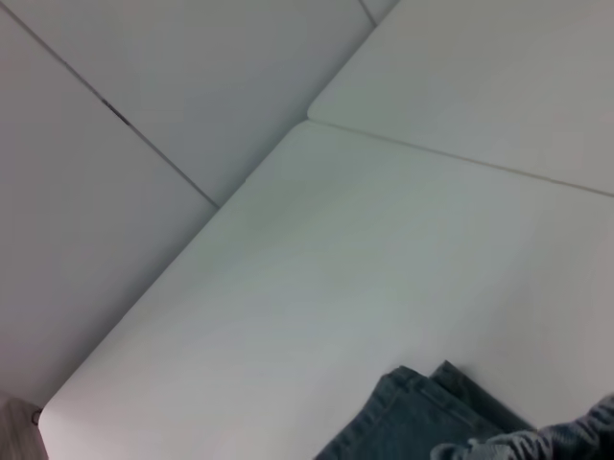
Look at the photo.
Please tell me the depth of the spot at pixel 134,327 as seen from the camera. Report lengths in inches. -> Somewhere near 32.3 inches.
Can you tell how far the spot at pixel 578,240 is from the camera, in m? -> The spot at pixel 578,240 sits about 0.503 metres away.
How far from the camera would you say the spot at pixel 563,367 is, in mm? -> That's 445 millimetres.
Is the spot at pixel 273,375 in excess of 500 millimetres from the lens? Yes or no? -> yes
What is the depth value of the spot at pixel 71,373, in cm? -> I'd estimate 87.1 centimetres.
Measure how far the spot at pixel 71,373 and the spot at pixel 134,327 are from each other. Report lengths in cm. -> Approximately 14.2 centimetres.
